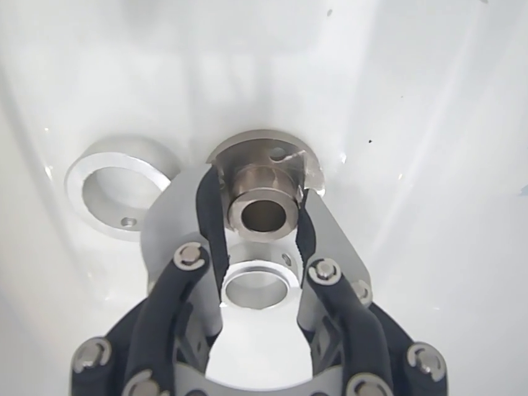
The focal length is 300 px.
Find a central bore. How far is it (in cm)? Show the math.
Position in the image: (263, 215)
Opposite edges: (241, 216), (286, 216)
Span in the image = 286 - 241 = 45 px
Physical span: about 1.9 cm
Distance = focal length * physical span / span in the image = 300 * 1.9 / 45 = 12.7 cm
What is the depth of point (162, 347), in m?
0.069
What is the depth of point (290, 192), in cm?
12.2
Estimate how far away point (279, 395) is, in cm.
6.0
